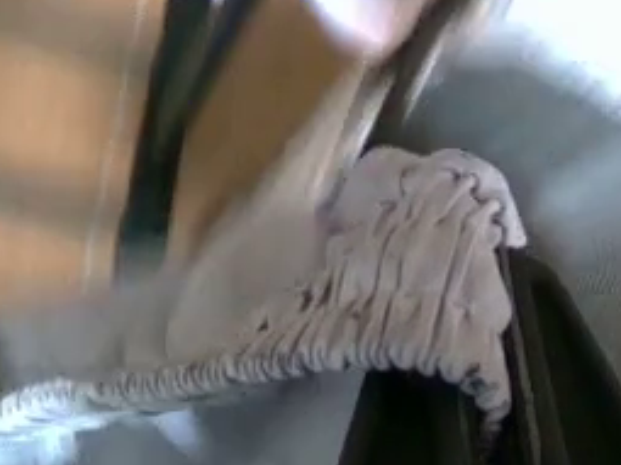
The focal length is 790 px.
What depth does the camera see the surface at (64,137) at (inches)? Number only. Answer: 28
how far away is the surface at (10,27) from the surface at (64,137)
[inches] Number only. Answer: 4
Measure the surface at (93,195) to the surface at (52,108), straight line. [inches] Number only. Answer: 3
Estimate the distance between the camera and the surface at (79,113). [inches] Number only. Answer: 28
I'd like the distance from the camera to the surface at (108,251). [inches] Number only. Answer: 28
